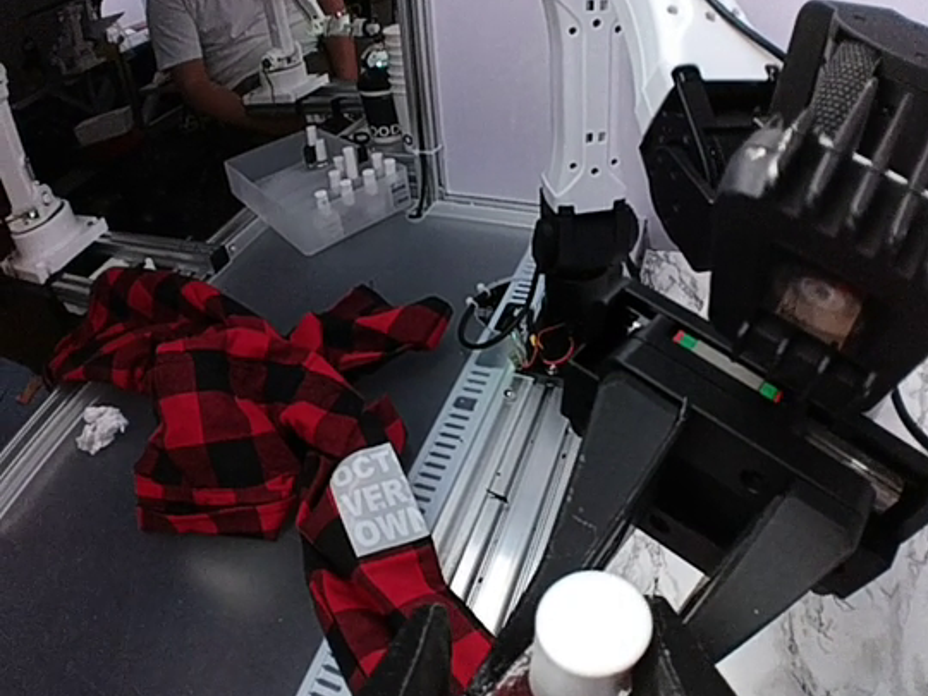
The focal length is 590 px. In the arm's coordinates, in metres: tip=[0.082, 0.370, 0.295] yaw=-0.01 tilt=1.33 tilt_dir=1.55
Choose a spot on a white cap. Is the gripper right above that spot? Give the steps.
White cap: at (593, 621)
Going straight down, the gripper lands at: (541, 628)
Gap right in the picture ≈ 0.006 m
Gap up in the picture ≈ -0.009 m
Picture right, in the arm's axes = (cos(yaw), sin(yaw)) = (cos(-0.01), sin(-0.01)) = (1.000, -0.010)
Picture up, in the arm's axes = (-sin(yaw), cos(yaw)) = (0.010, 1.000)
Move = gap right × picture right + gap up × picture up = 0.006 × (1.000, -0.010) + (-0.009) × (0.010, 1.000) = (0.006, -0.009) m
Target = tip + move = (0.082, 0.370) + (0.006, -0.009) = (0.088, 0.361) m
Distance to move = √(0.006² + (-0.009)²) = 0.011 m
Lined up (within 0.02 m)? 0.011 < 0.02, so yes
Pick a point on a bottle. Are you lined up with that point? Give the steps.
Bottle: at (567, 686)
Going straight down, the gripper lands at: (541, 628)
Gap right in the picture ≈ 0.003 m
Gap up in the picture ≈ -0.016 m
Picture right, in the arm's axes = (cos(yaw), sin(yaw)) = (cos(-0.01), sin(-0.01)) = (1.000, -0.010)
Picture up, in the arm's axes = (-sin(yaw), cos(yaw)) = (0.010, 1.000)
Move = gap right × picture right + gap up × picture up = 0.003 × (1.000, -0.010) + (-0.016) × (0.010, 1.000) = (0.003, -0.016) m
Target = tip + move = (0.082, 0.370) + (0.003, -0.016) = (0.085, 0.354) m
Distance to move = √(0.003² + (-0.016)²) = 0.016 m
Lined up (within 0.02 m)? 0.016 < 0.02, so yes
